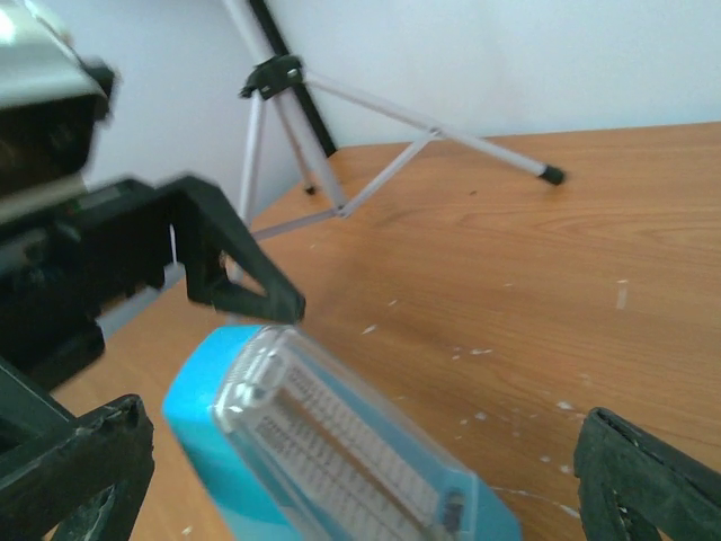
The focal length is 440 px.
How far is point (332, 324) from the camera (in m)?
0.463
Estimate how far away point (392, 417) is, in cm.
18.0
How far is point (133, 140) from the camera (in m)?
0.717
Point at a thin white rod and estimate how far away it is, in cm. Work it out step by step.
Location: (414, 147)
Opposite edges: (342, 216), (430, 133)
Apparent size = √((430 − 342)² + (216 − 133)²) = 121 px
Actual size ≈ 14.0 cm
Distance = focal length × actual size / apparent size = 440 × 14.0 / 121 = 50.9 cm
